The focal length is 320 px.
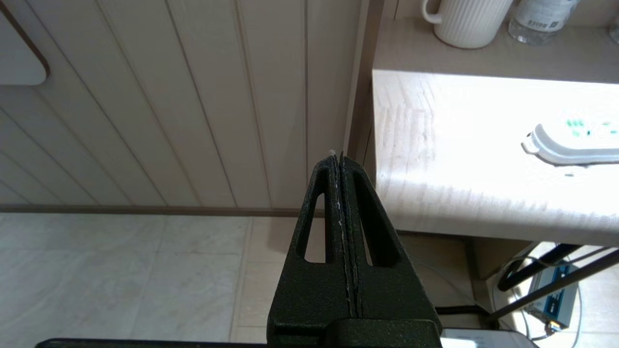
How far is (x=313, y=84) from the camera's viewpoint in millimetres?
680

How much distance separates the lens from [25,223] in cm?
115.1

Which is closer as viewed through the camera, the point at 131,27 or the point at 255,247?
the point at 131,27

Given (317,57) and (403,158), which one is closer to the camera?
(403,158)

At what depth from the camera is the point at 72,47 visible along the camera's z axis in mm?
642

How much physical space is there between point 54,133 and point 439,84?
0.973 metres

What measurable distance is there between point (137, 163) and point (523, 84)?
0.951 metres

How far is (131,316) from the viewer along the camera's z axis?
0.937 meters

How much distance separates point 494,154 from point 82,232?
4.232 ft

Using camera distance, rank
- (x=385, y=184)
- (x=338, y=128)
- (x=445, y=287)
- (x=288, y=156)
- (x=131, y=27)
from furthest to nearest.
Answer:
1. (x=445, y=287)
2. (x=288, y=156)
3. (x=338, y=128)
4. (x=131, y=27)
5. (x=385, y=184)

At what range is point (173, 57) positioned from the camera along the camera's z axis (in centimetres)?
64.5

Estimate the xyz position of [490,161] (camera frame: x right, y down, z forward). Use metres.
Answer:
(0.195, -0.018, 0.331)

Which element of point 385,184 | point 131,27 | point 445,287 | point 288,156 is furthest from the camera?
point 445,287

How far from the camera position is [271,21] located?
57.6cm

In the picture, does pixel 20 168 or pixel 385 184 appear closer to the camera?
pixel 385 184

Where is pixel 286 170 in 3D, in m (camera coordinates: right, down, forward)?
(-0.064, -0.023, 0.918)

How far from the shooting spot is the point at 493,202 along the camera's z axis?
316 mm

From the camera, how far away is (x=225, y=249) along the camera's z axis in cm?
104.4

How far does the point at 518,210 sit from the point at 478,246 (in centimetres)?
79.8

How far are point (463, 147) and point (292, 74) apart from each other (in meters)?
0.422

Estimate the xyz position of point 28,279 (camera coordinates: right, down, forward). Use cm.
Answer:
(-91.6, 33.1, 102.5)

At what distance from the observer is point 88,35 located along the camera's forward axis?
61.9 cm

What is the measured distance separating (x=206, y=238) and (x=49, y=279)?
1.697ft
